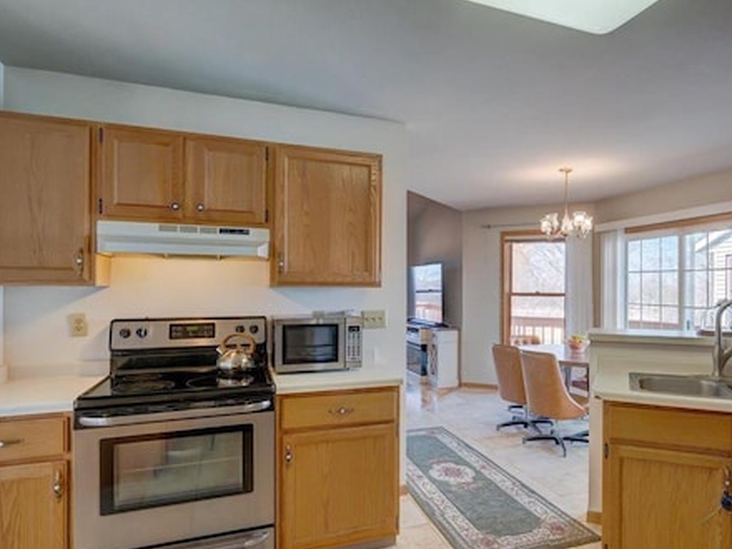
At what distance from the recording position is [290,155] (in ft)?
8.65

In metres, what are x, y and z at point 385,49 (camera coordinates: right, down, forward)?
(0.10, -1.00, 2.16)

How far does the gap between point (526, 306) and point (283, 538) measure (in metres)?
4.62

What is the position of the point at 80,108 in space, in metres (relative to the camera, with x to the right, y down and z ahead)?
(-1.42, -0.84, 2.68)

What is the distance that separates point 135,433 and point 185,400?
8.6 inches

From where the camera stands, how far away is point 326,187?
269 centimetres

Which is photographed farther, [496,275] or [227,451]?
[496,275]

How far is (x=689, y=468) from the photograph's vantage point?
5.94 feet

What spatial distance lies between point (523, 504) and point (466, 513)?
377 millimetres

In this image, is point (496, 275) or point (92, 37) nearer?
point (92, 37)

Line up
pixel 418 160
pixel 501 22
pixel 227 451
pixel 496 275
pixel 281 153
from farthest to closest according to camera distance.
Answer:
pixel 496 275, pixel 418 160, pixel 281 153, pixel 227 451, pixel 501 22

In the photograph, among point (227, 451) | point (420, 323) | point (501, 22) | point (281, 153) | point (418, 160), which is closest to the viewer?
point (501, 22)

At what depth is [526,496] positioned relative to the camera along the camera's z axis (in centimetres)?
294

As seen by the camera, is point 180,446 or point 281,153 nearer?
point 180,446

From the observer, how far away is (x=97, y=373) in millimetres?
2605

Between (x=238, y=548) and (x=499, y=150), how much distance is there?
307 centimetres

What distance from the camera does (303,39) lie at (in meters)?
2.13

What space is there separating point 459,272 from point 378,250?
3.85 meters

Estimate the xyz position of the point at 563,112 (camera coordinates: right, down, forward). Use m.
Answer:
(1.20, -0.98, 2.77)

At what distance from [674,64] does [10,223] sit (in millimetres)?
3085

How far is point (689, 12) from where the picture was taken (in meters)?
1.69

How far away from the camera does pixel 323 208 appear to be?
268 cm

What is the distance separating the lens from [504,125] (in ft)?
10.1
